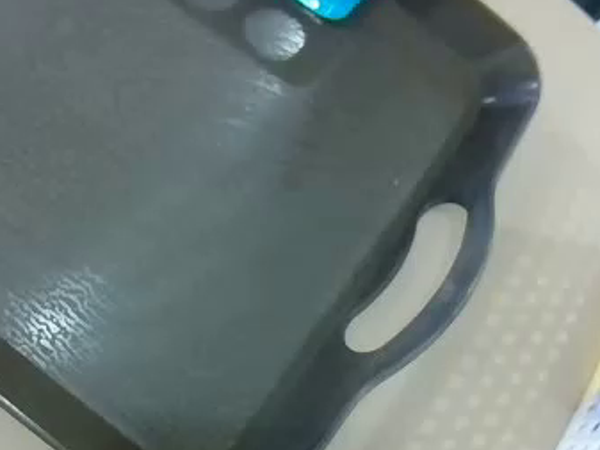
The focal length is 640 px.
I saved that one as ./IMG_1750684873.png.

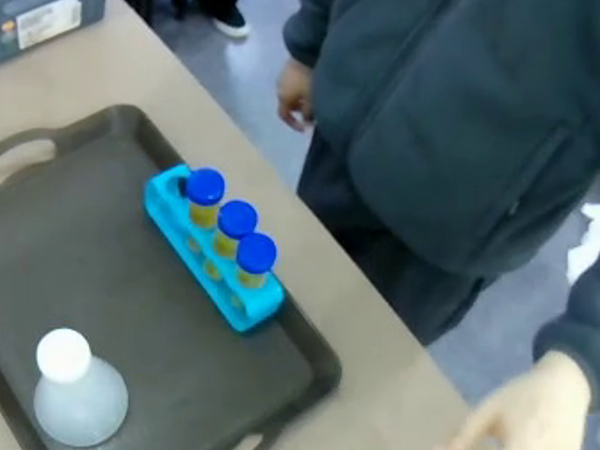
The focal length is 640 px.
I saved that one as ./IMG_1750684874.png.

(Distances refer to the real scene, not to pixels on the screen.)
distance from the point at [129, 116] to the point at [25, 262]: 0.202 m
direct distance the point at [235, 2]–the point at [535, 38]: 1.676 m
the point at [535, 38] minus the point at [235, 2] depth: -1.526 m
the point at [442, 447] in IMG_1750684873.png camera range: 0.275 m
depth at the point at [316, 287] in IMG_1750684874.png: 0.658 m
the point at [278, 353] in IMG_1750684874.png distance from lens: 0.609 m
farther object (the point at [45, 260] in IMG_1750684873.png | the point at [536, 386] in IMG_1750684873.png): The point at [536, 386] in IMG_1750684873.png
